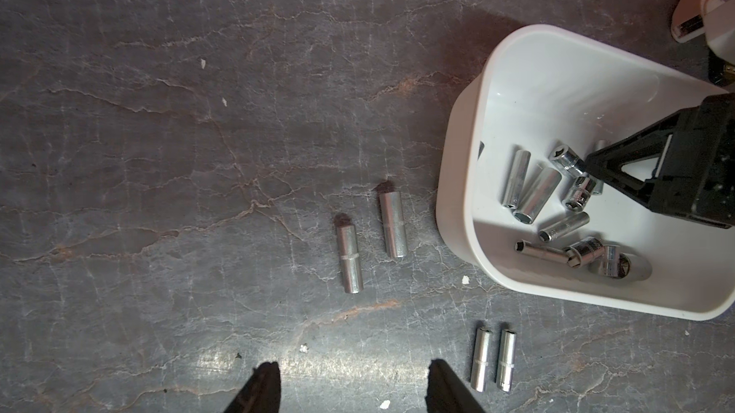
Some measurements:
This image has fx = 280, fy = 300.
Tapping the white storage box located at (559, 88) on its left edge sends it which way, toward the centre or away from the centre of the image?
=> Away from the centre.
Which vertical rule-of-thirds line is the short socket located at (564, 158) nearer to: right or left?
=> Right.
